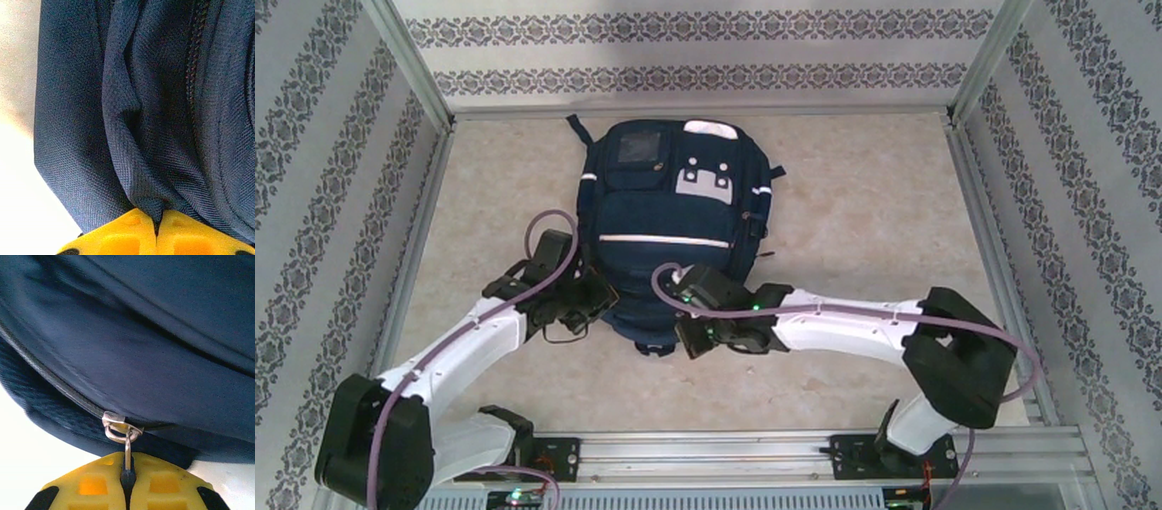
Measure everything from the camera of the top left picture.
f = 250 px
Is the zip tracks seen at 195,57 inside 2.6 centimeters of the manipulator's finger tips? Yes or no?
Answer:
No
